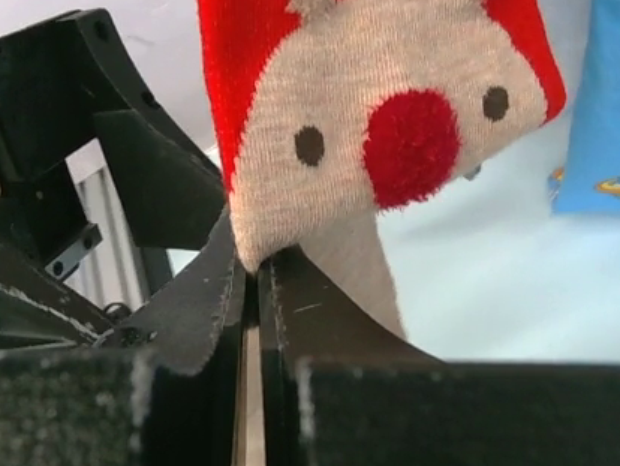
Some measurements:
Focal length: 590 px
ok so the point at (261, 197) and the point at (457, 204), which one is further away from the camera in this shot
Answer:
point at (457, 204)
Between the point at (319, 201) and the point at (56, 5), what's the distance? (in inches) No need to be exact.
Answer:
20
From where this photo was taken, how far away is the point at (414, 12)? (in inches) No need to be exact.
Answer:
5
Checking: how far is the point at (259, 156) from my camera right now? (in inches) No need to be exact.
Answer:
5
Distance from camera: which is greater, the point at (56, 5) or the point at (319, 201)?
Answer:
point at (56, 5)
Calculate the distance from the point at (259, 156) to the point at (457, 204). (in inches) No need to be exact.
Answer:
16
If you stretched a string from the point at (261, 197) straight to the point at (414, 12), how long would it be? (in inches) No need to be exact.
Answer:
2
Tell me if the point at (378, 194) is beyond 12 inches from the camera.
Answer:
No
